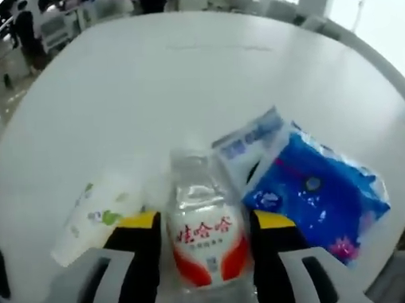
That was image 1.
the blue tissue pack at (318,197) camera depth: 11.3 centimeters
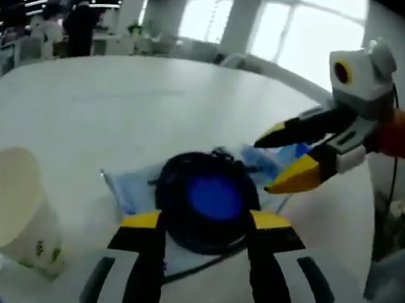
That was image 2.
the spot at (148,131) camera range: 25.3 centimeters
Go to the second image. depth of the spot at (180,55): 234.8 centimeters
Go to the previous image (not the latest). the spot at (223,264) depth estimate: 8.0 centimeters
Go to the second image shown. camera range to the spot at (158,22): 420.0 centimeters
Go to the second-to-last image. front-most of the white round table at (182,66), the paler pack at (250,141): The paler pack
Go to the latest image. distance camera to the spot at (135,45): 252.1 centimeters
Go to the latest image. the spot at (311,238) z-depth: 15.8 centimeters
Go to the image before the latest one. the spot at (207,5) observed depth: 219.0 centimeters
